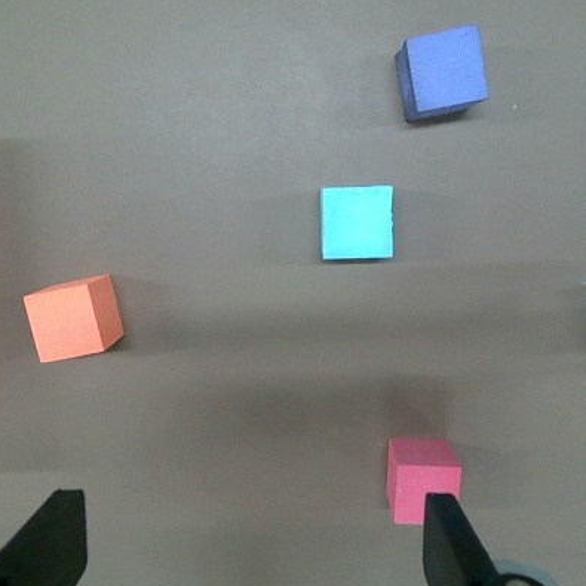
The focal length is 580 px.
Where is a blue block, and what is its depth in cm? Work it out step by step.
Position in the image: (356, 214)
Edge pixels: (356, 187), (356, 258)
Size in the image = 258 - 187 = 71 px
Real size ≈ 6.0 cm
Distance from the camera = focal length · real size / size in the image = 580 · 6.0 / 71 = 49.0 cm
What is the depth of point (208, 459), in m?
0.59
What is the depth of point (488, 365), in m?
0.56
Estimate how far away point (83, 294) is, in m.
0.50
